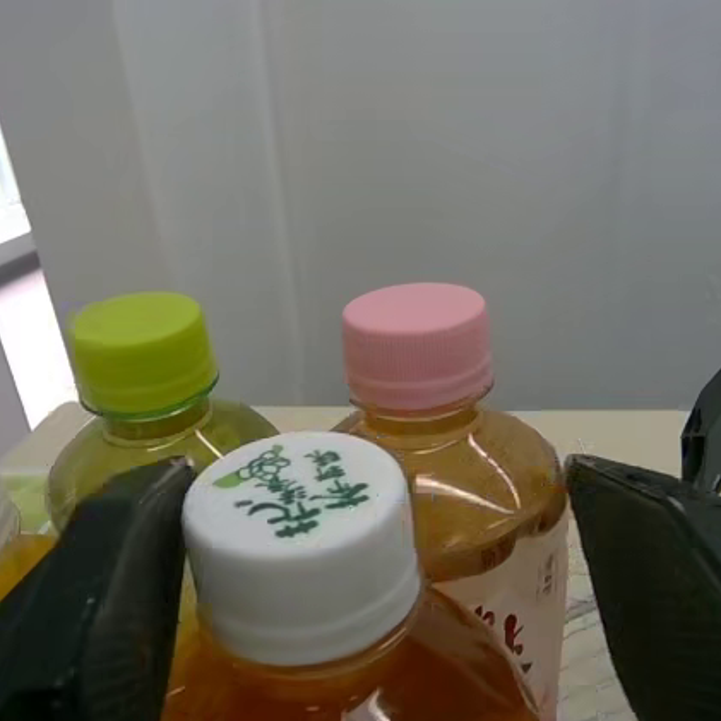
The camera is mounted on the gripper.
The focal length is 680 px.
Estimate the white cap's real width, not how big it looks in the image. Answer in inches.

approx. 1.1 inches

